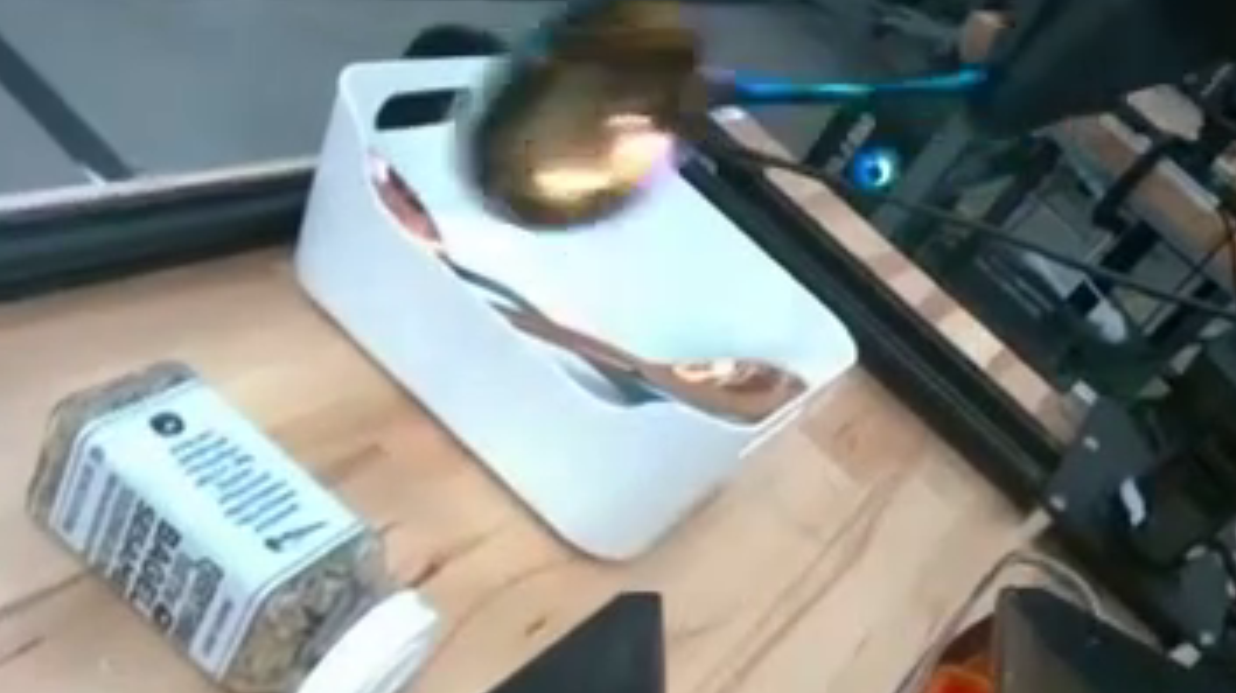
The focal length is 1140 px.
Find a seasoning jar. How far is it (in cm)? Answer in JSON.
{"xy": [169, 498], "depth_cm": 28.3}
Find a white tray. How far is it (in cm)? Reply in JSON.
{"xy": [660, 281], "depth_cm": 50.5}
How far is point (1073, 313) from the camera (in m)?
3.122
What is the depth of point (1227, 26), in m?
0.274
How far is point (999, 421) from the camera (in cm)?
68.3
